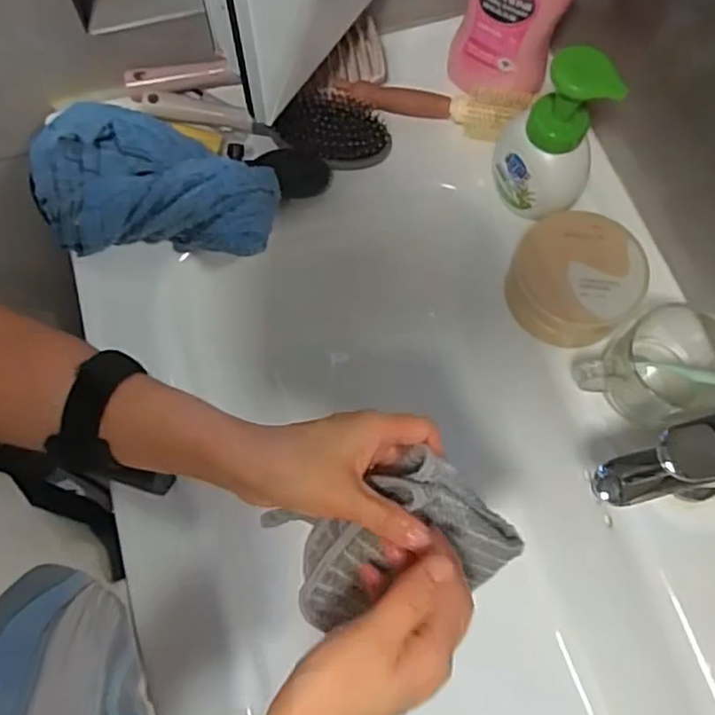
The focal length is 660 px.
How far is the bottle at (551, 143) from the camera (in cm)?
54.1
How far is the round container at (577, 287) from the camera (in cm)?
56.1
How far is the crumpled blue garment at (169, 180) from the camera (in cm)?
58.0
